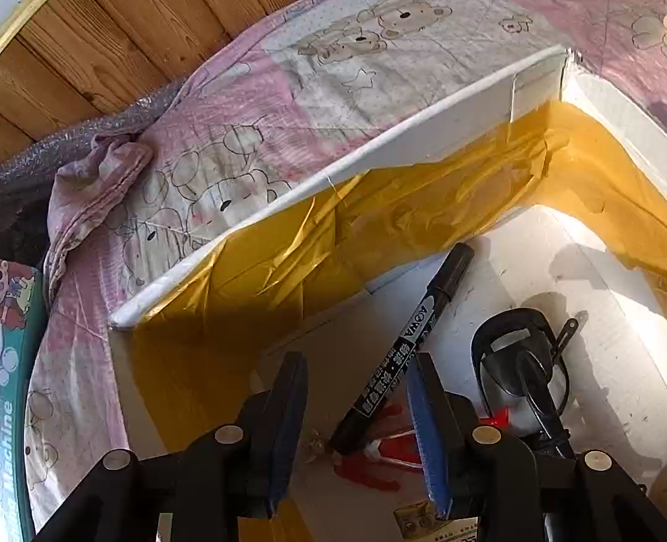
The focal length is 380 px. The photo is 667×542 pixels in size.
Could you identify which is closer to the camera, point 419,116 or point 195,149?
point 419,116

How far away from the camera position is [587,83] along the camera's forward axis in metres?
0.110

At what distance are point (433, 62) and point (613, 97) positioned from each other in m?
0.220

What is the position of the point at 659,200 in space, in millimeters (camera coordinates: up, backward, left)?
(27, -106, -128)

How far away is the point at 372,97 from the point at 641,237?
0.235 metres

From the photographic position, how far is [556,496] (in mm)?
60

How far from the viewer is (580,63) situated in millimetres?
108

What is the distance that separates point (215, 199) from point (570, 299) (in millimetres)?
281

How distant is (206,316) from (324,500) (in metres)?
0.129

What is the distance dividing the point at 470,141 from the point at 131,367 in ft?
0.546

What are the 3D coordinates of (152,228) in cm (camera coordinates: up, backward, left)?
(4.0, -33.4, 17.5)

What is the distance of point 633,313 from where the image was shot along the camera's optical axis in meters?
0.169

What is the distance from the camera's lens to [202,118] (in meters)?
0.365

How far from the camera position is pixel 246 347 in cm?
21.5

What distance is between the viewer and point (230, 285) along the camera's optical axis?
0.155 metres

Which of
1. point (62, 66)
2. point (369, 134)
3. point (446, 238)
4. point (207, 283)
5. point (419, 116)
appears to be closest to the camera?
point (419, 116)

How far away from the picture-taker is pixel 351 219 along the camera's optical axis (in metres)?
0.152

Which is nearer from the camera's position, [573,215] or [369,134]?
[573,215]

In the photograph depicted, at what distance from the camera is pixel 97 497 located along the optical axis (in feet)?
0.181

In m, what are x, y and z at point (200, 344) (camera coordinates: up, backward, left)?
(-0.038, -0.185, 0.069)

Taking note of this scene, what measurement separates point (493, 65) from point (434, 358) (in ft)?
0.798

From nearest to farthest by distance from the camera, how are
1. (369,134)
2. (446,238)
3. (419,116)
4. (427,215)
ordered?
(419,116) → (427,215) → (446,238) → (369,134)

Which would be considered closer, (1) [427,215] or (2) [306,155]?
(1) [427,215]
